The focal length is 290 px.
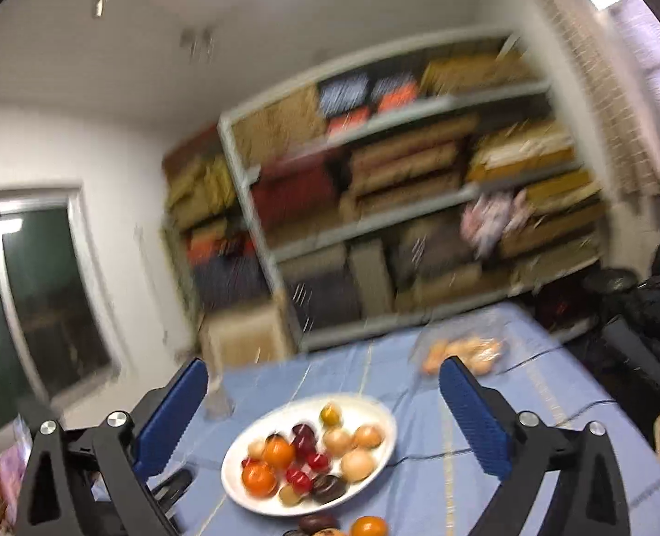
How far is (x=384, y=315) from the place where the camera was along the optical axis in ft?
4.806

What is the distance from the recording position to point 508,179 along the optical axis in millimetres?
1144

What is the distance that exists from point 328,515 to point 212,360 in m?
1.609

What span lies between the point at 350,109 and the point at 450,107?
0.505 metres

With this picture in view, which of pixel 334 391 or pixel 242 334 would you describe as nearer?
pixel 334 391

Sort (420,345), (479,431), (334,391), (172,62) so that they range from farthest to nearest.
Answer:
(172,62) → (334,391) → (420,345) → (479,431)

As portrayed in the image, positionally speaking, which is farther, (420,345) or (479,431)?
(420,345)

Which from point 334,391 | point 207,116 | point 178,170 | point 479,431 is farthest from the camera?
point 207,116

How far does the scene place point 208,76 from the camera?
5.094 feet

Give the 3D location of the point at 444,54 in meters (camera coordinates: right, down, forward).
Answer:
(0.635, -1.186, 1.145)

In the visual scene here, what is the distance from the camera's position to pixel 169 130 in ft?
6.073

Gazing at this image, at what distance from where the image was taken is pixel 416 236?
1.356m

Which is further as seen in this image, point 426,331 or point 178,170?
point 178,170

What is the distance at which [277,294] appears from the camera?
1529 millimetres

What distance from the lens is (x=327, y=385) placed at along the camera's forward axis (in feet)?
1.875

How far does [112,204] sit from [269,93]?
1138 mm

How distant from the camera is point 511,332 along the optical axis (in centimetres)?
47.4

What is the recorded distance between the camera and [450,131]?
125.4cm

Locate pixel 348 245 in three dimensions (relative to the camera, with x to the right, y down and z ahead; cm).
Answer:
(9.5, -11.9, 149.2)

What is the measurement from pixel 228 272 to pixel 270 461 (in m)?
1.518

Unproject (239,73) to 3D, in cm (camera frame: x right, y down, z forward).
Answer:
(-65.1, -143.7, 164.9)

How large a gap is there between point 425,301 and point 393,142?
32.54 inches

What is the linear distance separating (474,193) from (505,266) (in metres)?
0.396
